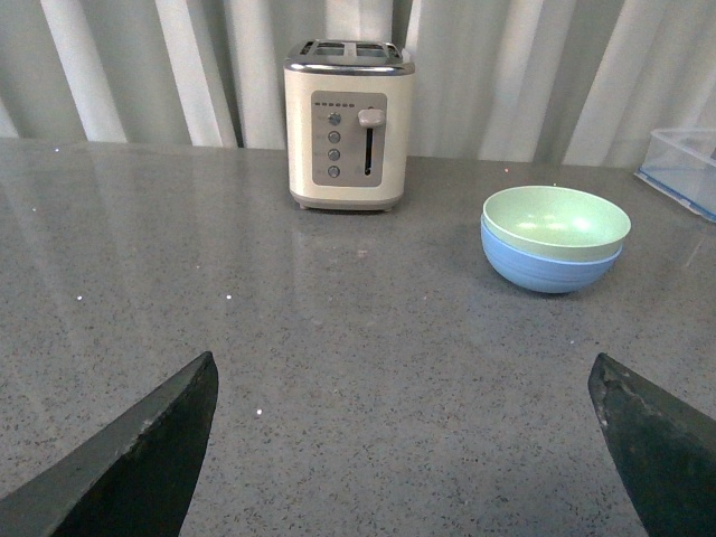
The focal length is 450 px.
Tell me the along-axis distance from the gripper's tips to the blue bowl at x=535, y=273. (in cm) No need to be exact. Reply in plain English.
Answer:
In the gripper's forward direction, the gap from the tips to the blue bowl at x=535, y=273 measures 28 cm.
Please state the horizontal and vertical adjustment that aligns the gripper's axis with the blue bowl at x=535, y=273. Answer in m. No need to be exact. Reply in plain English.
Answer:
The alignment correction needed for the blue bowl at x=535, y=273 in gripper coordinates is 0.16 m to the right and 0.14 m down.
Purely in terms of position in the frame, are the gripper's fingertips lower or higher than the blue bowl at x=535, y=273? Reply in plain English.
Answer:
In the frame, the gripper's fingertips appear lower than the blue bowl at x=535, y=273.
